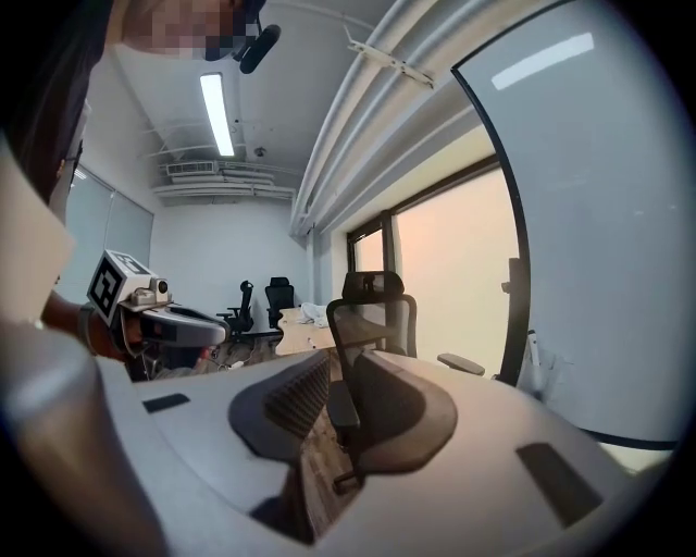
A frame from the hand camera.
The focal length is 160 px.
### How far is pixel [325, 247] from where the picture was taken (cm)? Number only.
271.8

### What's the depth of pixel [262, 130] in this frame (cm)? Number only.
169.5

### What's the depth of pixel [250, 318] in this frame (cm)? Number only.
242.2

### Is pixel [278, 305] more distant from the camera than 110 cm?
yes

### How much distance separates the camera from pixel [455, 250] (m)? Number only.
1.038

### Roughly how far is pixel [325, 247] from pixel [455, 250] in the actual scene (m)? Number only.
2.044

